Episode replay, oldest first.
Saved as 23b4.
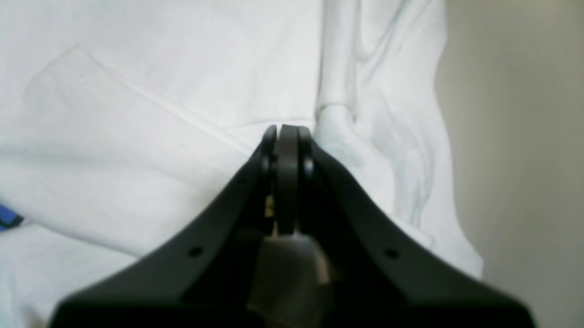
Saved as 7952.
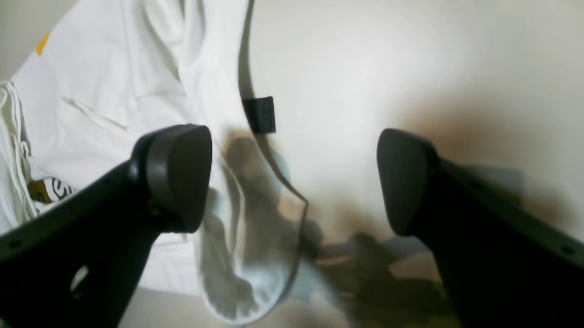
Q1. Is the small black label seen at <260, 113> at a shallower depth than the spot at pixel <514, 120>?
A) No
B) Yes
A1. A) No

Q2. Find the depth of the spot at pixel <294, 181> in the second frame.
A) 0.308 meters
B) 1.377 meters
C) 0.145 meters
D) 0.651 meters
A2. C) 0.145 meters

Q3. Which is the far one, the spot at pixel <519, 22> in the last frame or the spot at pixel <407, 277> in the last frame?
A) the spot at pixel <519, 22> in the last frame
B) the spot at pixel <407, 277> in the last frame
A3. B) the spot at pixel <407, 277> in the last frame

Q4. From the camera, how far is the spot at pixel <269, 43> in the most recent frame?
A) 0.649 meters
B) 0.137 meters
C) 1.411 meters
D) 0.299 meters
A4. B) 0.137 meters

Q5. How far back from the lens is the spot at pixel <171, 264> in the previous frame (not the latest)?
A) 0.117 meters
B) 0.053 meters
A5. B) 0.053 meters

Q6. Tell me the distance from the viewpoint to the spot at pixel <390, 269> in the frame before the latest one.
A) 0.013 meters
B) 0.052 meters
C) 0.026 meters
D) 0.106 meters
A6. B) 0.052 meters

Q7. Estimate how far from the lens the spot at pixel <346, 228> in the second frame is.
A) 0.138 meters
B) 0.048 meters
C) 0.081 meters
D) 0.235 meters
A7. A) 0.138 meters

